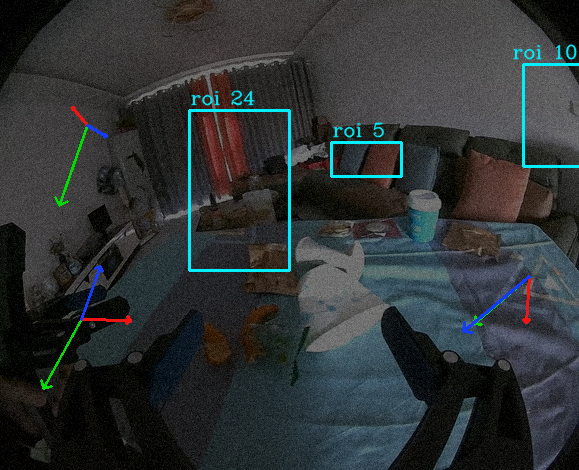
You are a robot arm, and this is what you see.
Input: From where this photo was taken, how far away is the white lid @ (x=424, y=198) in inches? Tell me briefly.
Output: Maybe 11.7 inches.
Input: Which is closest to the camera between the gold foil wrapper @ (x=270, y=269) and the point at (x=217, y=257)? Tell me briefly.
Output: Looks like the gold foil wrapper @ (x=270, y=269).
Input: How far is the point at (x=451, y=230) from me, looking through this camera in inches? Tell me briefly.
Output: 12.8 inches or so.
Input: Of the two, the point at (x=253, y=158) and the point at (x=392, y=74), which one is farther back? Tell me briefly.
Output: The point at (x=253, y=158), by depth.
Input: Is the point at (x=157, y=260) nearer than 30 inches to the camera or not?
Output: yes
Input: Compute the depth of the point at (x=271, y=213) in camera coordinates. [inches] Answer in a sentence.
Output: The point at (x=271, y=213) sits about 47.9 inches away.
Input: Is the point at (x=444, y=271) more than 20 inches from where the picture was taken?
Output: no
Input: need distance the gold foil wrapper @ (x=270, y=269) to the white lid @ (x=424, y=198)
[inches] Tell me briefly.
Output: Roughly 10.2 inches.
